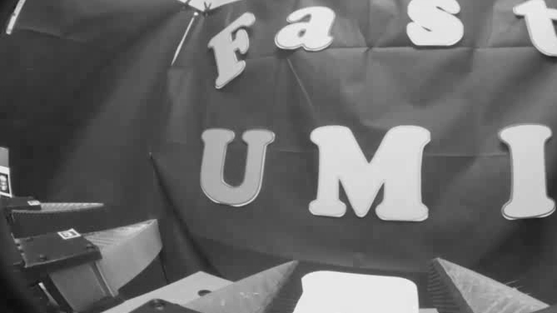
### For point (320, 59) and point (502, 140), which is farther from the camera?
point (320, 59)

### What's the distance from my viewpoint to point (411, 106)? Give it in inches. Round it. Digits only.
27

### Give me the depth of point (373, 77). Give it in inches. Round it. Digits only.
29

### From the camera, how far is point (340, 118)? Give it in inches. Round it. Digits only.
31

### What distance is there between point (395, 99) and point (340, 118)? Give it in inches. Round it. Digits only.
7

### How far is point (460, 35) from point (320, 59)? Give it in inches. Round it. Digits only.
19

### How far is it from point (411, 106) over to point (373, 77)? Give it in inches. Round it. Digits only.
6

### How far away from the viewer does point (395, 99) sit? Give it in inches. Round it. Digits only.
28

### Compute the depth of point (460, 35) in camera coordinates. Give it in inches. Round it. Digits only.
24

